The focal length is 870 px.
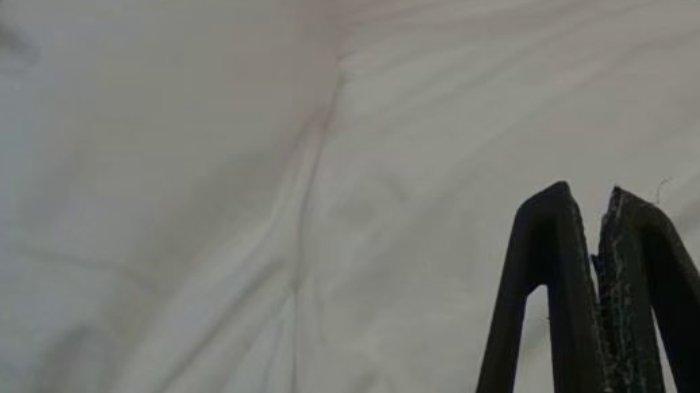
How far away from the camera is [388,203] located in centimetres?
40.5

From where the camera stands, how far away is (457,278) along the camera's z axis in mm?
371

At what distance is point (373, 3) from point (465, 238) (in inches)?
10.79

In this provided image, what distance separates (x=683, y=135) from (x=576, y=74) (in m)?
0.075

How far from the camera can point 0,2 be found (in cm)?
39.1

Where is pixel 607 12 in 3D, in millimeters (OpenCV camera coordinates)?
(160, -115, 531)

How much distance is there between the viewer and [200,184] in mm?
382

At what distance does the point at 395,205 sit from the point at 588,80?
0.424 feet

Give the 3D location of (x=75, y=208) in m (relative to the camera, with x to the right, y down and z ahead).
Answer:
(-0.099, 0.005, 0.352)

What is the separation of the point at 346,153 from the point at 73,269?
13.9 cm

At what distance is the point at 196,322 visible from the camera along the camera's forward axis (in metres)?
0.359

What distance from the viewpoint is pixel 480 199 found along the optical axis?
393mm

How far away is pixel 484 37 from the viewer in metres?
0.504

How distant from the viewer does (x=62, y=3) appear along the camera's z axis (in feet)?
1.289

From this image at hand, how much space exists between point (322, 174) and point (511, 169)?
8.9 centimetres

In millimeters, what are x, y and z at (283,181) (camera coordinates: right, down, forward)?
(-29, -6, 416)

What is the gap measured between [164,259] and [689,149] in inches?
9.29

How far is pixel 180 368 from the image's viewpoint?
35.7cm
